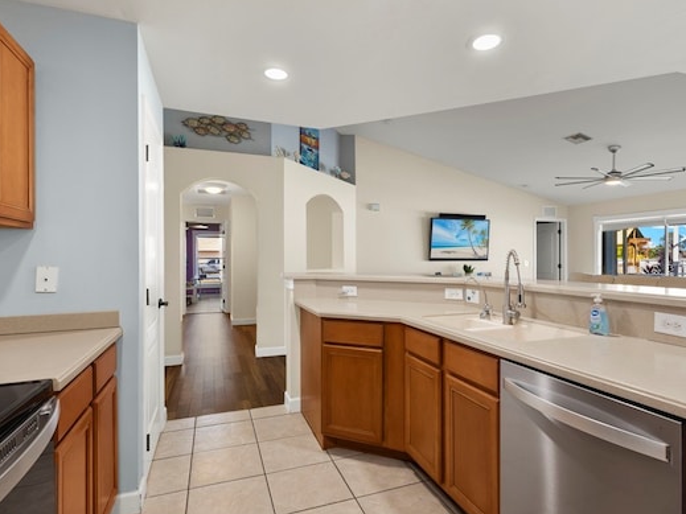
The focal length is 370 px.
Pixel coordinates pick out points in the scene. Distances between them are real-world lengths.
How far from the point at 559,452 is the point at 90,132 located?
2392 millimetres

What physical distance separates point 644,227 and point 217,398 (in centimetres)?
821

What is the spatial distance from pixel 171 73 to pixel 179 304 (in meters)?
3.03

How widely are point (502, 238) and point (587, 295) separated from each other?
6.64m

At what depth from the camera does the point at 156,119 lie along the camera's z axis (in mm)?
2597

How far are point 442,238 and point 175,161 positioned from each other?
4850 millimetres

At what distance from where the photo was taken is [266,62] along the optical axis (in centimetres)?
224

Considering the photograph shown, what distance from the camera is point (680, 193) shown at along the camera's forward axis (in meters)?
6.41

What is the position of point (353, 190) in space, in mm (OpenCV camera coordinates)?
(192, -1130, 6371)

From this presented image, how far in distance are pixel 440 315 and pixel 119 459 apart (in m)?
1.86

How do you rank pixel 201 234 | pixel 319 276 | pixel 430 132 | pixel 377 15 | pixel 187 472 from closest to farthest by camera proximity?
pixel 377 15 → pixel 187 472 → pixel 319 276 → pixel 430 132 → pixel 201 234

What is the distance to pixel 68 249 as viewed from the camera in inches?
72.1

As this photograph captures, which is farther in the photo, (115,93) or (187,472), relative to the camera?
(187,472)

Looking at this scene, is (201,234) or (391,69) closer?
(391,69)

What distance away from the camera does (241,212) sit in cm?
726

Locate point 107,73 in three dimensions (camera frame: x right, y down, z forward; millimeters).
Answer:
(-1148, -900, 1876)

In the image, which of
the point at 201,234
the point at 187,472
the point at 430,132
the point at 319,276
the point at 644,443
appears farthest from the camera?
the point at 201,234

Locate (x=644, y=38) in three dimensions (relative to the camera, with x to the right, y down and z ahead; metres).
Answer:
(1.62, -1.17, 1.94)

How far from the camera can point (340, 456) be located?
239cm

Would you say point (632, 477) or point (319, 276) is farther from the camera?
point (319, 276)

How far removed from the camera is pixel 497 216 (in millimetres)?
7883

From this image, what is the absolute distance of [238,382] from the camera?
3.82m

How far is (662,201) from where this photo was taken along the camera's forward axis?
6.65m
